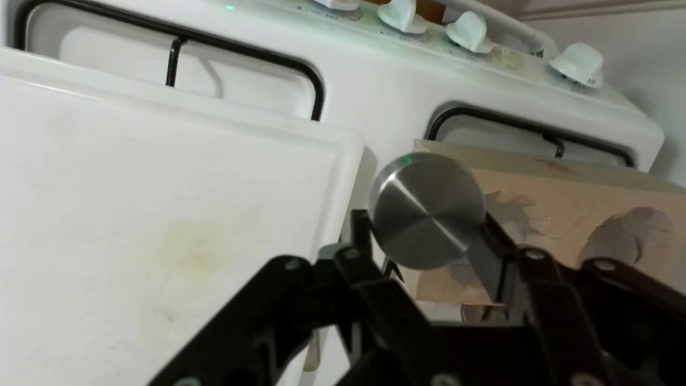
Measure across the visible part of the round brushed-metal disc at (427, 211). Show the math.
Physical span ≈ 4.7 cm
Edge pixels: (408, 154), (445, 264)
Span in the image = √((445 - 408)² + (264 - 154)²) = 116 px
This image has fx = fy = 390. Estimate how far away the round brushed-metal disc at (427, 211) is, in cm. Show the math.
Depth = focal length · physical span / span in the image = 390 · 4.7 / 116 = 15.8 cm
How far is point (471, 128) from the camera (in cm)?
36.6
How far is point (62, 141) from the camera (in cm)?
28.3
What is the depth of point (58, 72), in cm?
26.5
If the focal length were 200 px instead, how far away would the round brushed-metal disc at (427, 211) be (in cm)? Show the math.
Depth = focal length · physical span / span in the image = 200 · 4.7 / 116 = 8.1 cm
